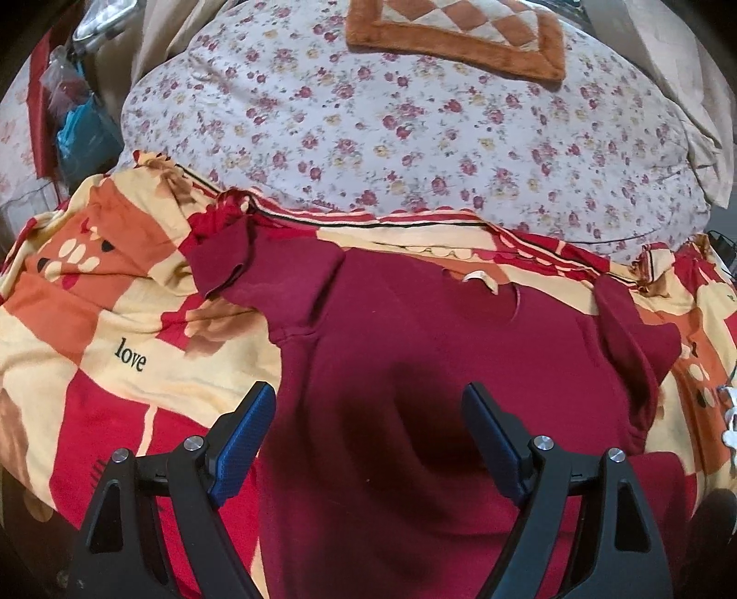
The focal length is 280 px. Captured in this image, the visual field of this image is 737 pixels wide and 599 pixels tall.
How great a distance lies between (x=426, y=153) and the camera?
38.4 cm

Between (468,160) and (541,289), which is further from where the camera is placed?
(468,160)

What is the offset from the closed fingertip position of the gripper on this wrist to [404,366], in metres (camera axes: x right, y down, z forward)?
(0.026, 0.007, 0.070)

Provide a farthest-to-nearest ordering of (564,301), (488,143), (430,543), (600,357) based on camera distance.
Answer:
(488,143) > (564,301) > (600,357) > (430,543)

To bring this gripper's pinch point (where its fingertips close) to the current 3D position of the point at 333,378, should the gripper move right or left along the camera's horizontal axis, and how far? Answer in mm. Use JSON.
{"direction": "left", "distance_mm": 25}

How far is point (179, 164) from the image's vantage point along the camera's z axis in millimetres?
404

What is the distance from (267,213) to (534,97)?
0.500 meters

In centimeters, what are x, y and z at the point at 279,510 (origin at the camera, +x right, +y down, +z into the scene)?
(-5.4, 12.3, 13.4)

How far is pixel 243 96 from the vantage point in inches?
14.75

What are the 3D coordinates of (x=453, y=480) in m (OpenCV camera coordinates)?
(0.053, 0.107, 0.149)

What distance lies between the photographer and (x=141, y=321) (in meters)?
0.247

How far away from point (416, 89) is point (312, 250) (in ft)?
1.054

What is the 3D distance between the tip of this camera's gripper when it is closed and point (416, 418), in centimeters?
6.4

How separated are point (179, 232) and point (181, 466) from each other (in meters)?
0.386

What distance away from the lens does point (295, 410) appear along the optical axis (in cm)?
17.4

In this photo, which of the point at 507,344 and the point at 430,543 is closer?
the point at 430,543

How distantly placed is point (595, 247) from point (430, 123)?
377 millimetres

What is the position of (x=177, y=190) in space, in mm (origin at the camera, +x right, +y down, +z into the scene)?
(-311, -192, 354)

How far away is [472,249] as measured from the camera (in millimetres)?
396

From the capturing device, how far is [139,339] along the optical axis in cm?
24.1

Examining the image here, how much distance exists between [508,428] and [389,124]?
1.464 ft

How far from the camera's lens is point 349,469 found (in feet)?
0.505

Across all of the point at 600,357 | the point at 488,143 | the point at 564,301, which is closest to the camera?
the point at 600,357

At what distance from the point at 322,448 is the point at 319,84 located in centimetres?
51.5

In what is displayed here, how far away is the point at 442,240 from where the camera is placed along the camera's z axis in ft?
1.319

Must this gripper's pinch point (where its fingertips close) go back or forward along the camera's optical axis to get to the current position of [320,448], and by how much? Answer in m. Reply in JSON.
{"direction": "forward", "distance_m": 0.031}

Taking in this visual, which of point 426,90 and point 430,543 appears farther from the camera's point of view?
point 426,90
